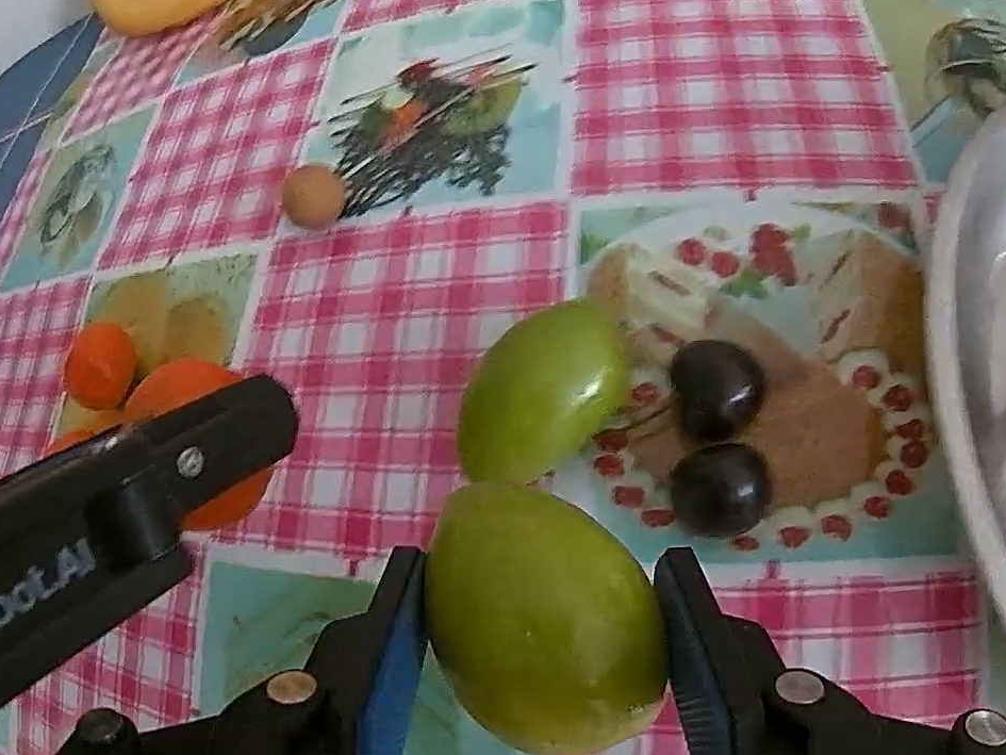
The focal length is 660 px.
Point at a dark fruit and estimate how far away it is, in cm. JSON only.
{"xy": [713, 379], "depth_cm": 16.6}
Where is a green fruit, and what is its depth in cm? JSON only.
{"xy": [542, 614], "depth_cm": 9.7}
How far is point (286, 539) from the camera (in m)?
0.198
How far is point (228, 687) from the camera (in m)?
0.185
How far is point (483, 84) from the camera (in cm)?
24.8
